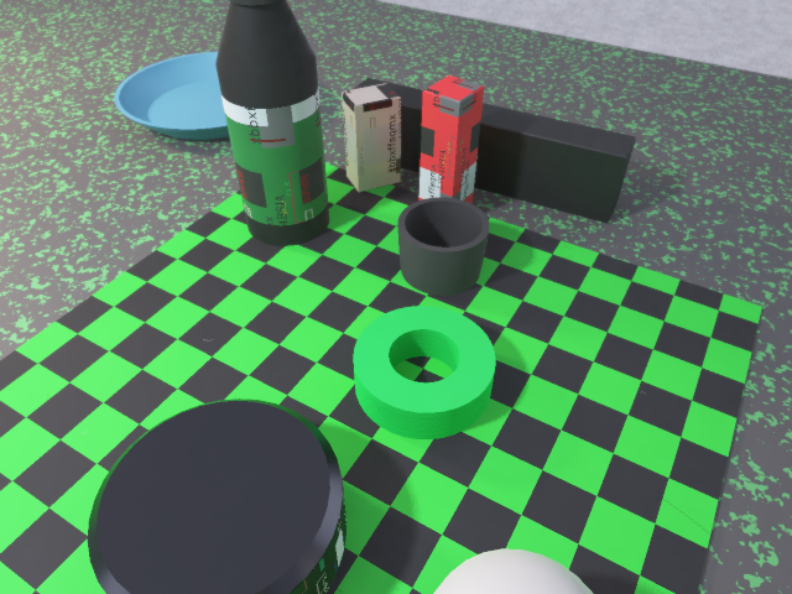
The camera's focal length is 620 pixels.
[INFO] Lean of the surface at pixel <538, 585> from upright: 69°
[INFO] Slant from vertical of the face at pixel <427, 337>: 0°
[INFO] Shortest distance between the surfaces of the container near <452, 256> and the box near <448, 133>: 1.6 cm
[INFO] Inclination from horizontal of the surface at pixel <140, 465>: 0°
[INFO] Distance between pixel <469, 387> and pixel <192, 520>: 12.0 cm
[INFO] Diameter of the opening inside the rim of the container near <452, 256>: 4.2 cm
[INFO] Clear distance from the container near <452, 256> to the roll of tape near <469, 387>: 2.7 cm
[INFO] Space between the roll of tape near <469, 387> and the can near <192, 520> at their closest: 3.2 cm
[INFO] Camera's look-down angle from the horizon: 43°
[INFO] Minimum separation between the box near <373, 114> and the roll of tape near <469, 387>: 13.1 cm
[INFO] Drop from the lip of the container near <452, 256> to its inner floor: 2.9 cm
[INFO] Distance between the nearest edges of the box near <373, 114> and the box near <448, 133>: 3.0 cm
